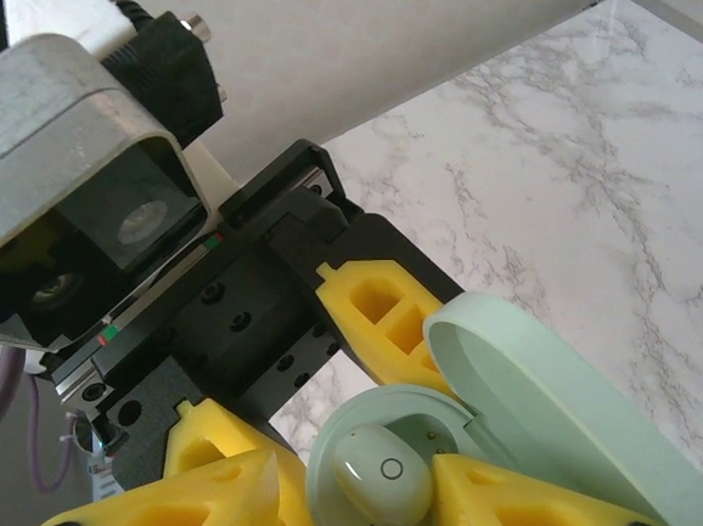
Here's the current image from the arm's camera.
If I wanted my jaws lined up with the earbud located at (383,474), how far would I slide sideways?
0.005 metres to the right.
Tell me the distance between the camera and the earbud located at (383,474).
0.087 metres.
